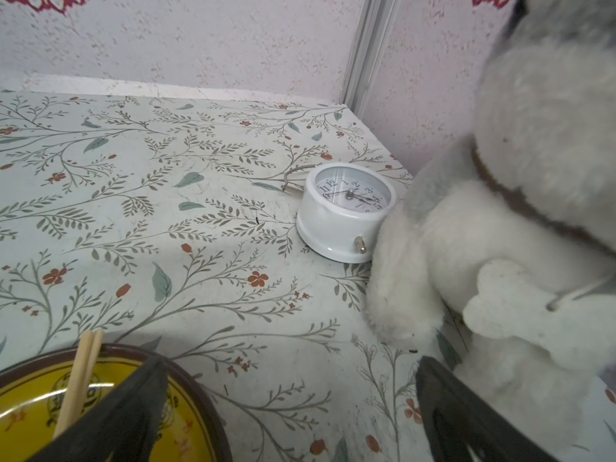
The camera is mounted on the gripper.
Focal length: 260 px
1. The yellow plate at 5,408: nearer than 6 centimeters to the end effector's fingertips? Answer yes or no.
No.
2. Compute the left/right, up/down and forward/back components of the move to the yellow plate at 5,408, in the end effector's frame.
13.6 centimeters left, 3.8 centimeters down, 0.9 centimeters forward.
